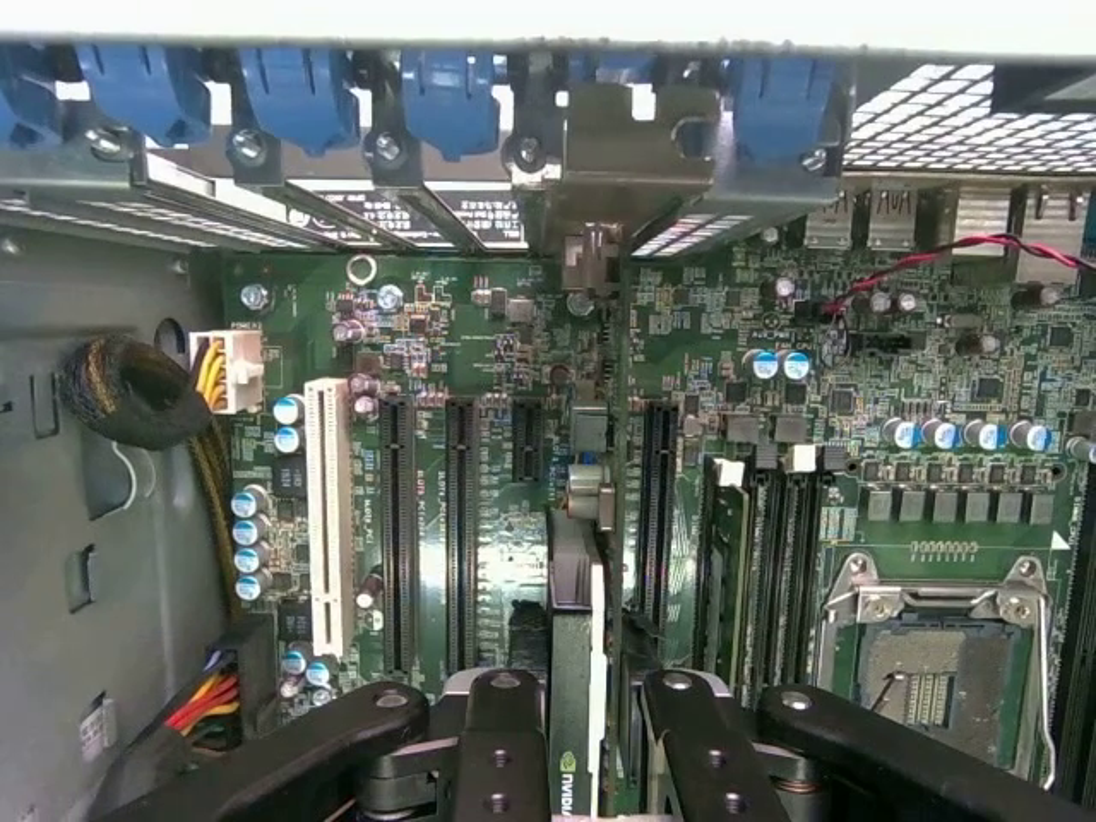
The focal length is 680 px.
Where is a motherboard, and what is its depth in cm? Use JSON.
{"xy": [831, 500], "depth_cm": 21.6}
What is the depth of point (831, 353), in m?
0.209
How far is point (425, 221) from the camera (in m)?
0.143
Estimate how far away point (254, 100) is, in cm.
8.3
